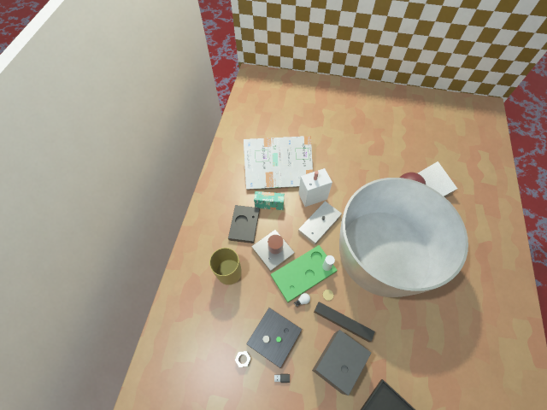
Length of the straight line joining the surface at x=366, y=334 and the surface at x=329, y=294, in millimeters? 104
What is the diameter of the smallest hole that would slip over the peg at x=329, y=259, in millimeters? 19
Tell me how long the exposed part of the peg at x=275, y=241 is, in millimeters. 32
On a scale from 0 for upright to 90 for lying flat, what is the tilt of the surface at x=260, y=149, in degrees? 61
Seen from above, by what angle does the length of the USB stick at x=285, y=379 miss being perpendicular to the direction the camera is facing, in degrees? 0
